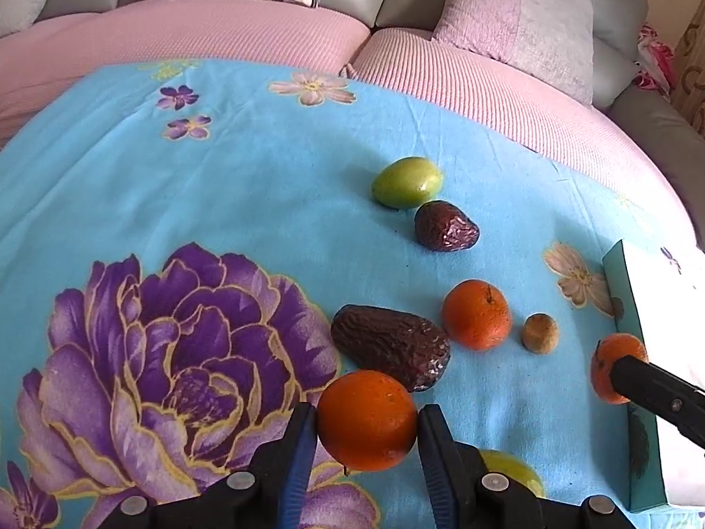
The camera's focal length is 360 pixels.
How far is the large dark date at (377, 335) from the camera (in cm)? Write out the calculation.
Actual size ~ 5.6 cm
Edges: (335, 315), (445, 368)
Size in pixels = sqrt((445 - 335)**2 + (368 - 315)**2) = 122 px
Distance from the camera = focal length * actual size / size in pixels = 360 * 5.6 / 122 = 16.5 cm
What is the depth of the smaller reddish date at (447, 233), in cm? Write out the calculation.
Actual size ~ 3.3 cm
Edges: (447, 201), (447, 252)
Size in pixels = 252 - 201 = 51 px
Distance from the camera = focal length * actual size / size in pixels = 360 * 3.3 / 51 = 23.3 cm
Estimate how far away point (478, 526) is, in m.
0.068
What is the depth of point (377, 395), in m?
0.114
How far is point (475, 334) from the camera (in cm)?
18.1
